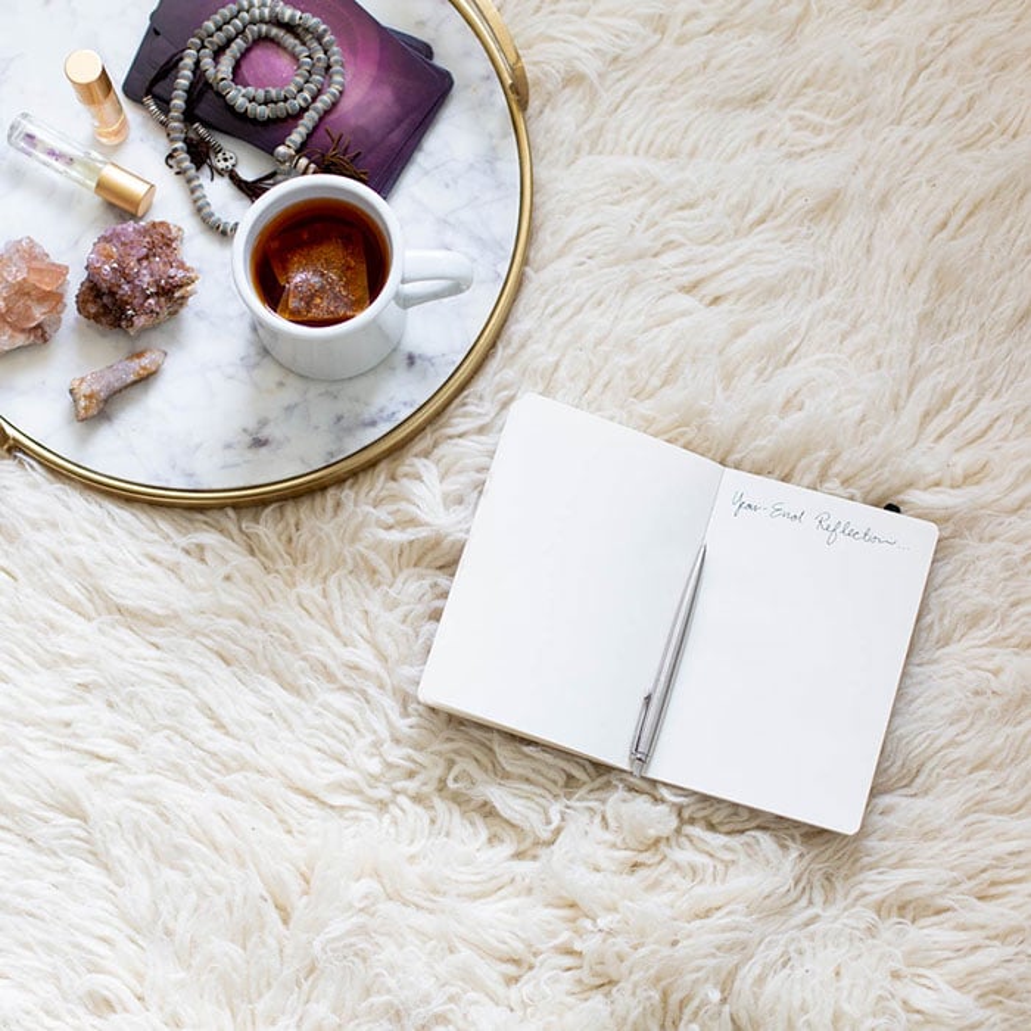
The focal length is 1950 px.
Operator: What's the grasp width for the clear glass roller bottle seen at (80, 164) in millimeters? Digits only.
Robot: 19
Operator: I'm curious how long the silver pen is. In millimeters, please. Digits only.
Robot: 133
Operator: Tell me the width of the blank notebook page seen at (570, 579) in the real world. In millimeters, please. Digits only.
Robot: 121
